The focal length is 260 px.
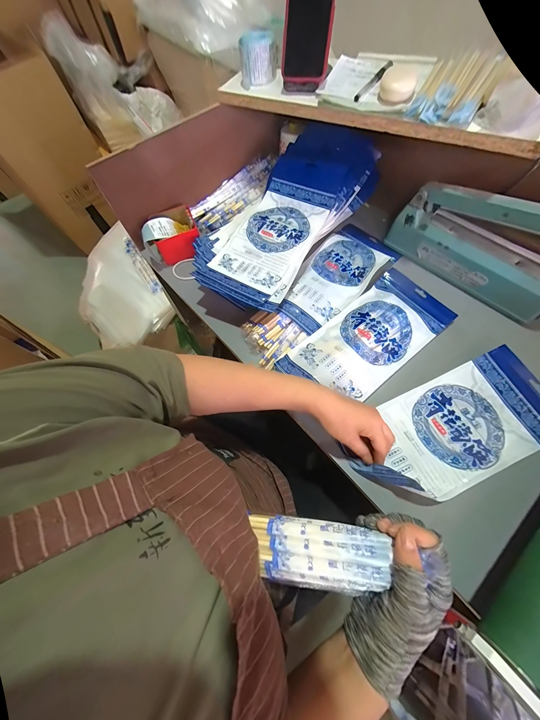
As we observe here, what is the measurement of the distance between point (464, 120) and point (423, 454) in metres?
0.480

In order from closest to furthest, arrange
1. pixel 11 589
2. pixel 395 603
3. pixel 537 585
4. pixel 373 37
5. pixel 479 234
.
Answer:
pixel 11 589, pixel 395 603, pixel 537 585, pixel 479 234, pixel 373 37

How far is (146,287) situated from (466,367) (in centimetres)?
85.9

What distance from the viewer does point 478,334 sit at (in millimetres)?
470

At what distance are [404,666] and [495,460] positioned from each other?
281 millimetres

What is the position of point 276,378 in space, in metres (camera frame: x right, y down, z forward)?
(0.008, 0.025, 0.346)

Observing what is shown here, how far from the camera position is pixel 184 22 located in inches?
31.39

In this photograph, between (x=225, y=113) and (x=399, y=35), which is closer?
(x=225, y=113)

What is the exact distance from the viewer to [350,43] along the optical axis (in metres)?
0.607

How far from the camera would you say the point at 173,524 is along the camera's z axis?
194mm

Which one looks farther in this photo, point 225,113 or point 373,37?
point 373,37

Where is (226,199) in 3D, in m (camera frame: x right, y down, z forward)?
(-0.107, -0.391, 0.626)

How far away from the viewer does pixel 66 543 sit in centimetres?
14.8

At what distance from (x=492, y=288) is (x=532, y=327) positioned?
0.094m

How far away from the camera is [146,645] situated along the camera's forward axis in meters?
0.151

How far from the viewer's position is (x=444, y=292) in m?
0.517

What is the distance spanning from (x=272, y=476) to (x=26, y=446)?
14.21 inches

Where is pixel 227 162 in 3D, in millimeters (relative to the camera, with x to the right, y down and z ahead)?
(-102, -471, 612)

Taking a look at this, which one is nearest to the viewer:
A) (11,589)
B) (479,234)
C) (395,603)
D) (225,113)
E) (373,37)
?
(11,589)

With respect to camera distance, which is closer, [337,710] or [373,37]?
[337,710]

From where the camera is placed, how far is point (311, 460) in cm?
55.6

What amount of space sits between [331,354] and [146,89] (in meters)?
1.407

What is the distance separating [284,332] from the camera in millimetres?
463
